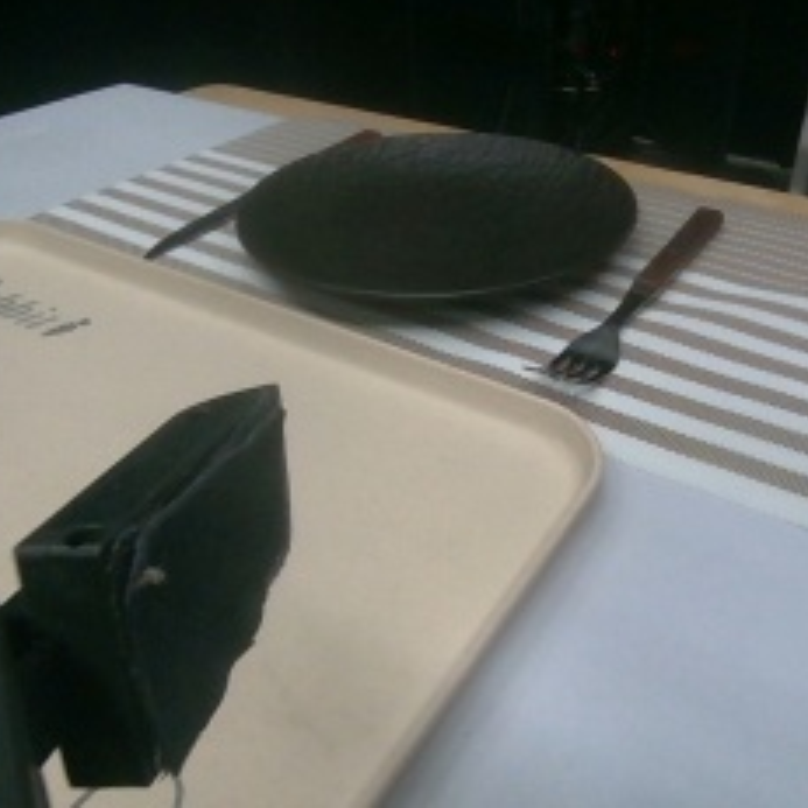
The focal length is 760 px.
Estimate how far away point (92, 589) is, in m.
0.060
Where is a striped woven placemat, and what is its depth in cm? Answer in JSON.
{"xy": [725, 404], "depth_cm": 29.8}
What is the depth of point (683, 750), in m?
0.188
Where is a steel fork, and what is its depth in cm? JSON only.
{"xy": [585, 362], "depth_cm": 31.9}
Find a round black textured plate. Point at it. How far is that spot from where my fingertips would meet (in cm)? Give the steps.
Where the fingertips would meet: pixel (580, 432), depth: about 11.2 cm
Round black textured plate: pixel (414, 215), depth: about 42.0 cm
Forward = object depth - fingertip depth = 42.0 - 11.2 = 30.8 cm
Right of the fingertips: about -6.7 cm
Down from the fingertips: about -10.2 cm
Straight-line distance = sqrt(forward^2 + right^2 + down^2) = sqrt(30.8^2 + (-6.7)^2 + (-10.2)^2) = 33.1 cm
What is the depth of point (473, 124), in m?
1.673
